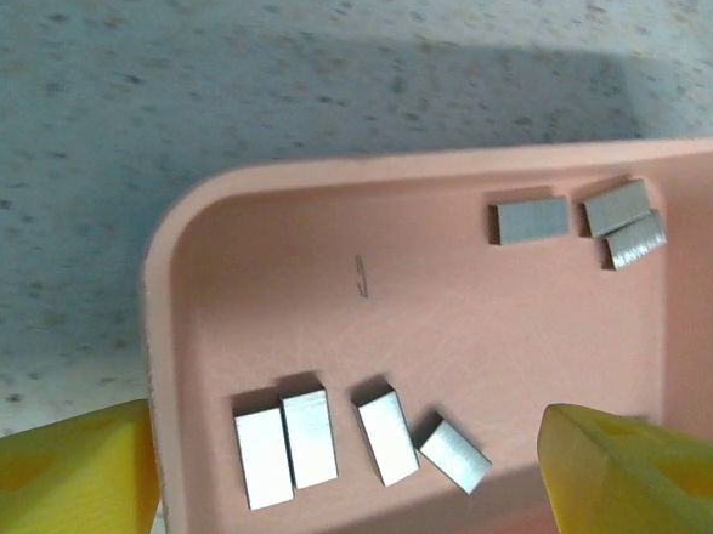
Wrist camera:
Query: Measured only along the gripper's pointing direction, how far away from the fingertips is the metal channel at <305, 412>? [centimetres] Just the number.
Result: 2.6
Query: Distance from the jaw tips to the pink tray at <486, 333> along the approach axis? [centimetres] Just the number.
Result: 5.4
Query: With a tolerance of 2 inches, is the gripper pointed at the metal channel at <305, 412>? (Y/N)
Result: Y
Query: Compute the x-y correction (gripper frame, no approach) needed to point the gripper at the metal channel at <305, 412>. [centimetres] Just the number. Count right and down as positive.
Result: -1.3, 2.2
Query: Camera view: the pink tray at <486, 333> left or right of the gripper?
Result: right
